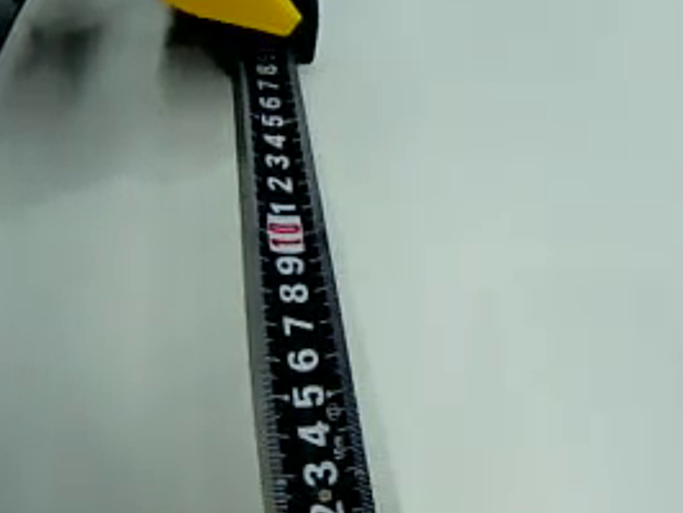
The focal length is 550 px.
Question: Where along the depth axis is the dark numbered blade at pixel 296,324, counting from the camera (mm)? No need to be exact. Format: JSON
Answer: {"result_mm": 139}

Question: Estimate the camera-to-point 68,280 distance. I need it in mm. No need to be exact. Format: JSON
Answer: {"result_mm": 166}

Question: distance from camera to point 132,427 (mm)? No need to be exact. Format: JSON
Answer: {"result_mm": 140}

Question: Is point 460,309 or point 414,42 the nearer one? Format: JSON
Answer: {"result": "point 460,309"}

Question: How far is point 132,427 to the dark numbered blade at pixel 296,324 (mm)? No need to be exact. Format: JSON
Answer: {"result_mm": 56}

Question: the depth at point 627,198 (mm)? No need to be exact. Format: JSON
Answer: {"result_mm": 174}

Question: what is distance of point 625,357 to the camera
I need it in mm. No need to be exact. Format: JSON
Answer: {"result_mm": 144}

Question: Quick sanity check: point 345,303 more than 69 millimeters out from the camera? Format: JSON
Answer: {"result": true}

